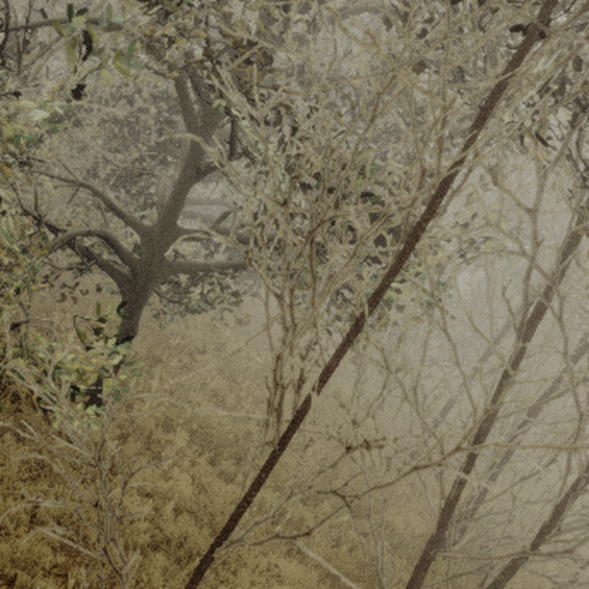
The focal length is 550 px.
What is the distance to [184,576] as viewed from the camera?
5562 millimetres

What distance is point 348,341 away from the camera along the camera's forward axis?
11.9 ft

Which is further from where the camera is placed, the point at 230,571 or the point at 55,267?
the point at 55,267

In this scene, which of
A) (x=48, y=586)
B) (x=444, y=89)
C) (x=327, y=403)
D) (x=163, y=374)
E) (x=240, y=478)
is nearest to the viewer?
(x=444, y=89)

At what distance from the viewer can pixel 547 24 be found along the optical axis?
3503 millimetres

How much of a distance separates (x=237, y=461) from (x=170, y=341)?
4.04m

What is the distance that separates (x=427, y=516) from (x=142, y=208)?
27.4 ft

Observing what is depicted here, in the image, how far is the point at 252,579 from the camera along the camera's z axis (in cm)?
570

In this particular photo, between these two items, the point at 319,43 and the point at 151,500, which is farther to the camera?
the point at 319,43

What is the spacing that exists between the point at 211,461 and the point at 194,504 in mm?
2251

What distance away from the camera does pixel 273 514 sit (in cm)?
325

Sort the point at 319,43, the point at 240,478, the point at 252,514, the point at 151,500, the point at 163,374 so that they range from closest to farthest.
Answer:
the point at 151,500
the point at 252,514
the point at 240,478
the point at 163,374
the point at 319,43

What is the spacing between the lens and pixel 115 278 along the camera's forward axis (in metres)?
7.90

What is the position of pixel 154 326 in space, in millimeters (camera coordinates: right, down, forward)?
(-3437, 795, 12810)

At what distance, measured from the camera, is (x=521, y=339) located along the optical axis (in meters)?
5.63

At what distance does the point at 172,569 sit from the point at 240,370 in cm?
778

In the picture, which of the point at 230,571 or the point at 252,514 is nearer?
the point at 230,571

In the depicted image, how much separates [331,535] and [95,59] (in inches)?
336

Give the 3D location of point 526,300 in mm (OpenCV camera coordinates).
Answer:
(2006, 99, 5420)

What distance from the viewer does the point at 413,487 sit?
41.1 ft

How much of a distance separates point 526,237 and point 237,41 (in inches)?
614

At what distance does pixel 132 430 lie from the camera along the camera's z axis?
26.5 ft

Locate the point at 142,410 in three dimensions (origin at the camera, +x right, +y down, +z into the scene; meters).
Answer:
(-2.43, 1.84, 8.23)
